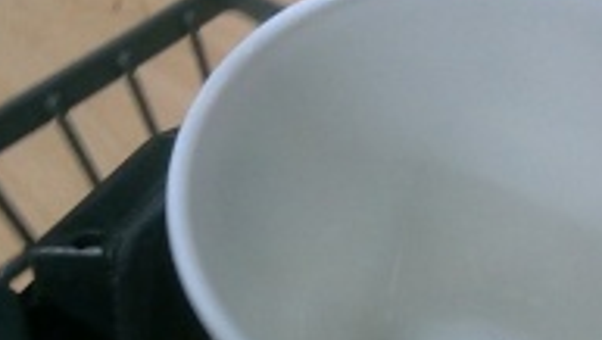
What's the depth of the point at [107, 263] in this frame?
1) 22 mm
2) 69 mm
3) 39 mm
2) 69 mm
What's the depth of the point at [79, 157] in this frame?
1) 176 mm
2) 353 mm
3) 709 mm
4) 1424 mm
1) 176 mm
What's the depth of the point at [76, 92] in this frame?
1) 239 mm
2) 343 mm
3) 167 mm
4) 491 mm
3) 167 mm
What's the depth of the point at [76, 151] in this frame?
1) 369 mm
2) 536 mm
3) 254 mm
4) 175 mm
4) 175 mm
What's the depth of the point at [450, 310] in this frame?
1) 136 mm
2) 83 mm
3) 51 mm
1) 136 mm
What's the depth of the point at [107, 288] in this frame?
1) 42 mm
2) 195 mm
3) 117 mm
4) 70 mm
4) 70 mm
